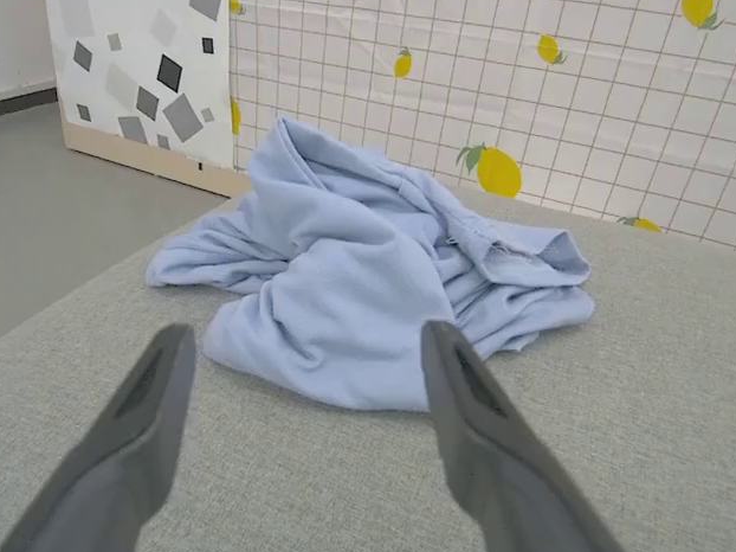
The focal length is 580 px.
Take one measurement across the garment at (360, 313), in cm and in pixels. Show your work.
Real span ≈ 13.1 cm
Opposite edges: (324, 401), (420, 171)
Apparent span = sqrt((420 - 324)^2 + (401 - 171)^2) = 249 px
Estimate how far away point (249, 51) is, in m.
1.109
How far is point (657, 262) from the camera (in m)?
0.412
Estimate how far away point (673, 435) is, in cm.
26.7
